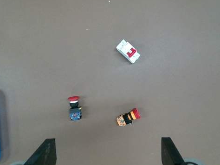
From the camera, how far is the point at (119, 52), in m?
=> The camera is 0.629 metres from the point at (119, 52).
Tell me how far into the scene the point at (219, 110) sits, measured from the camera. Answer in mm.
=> Close to 612 millimetres.
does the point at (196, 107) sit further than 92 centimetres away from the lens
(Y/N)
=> N
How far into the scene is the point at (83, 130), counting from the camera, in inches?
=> About 25.4 inches from the camera.
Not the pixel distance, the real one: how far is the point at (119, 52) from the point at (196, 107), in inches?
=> It comes to 13.0 inches.
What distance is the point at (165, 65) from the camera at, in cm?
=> 61.9 centimetres, roughly.
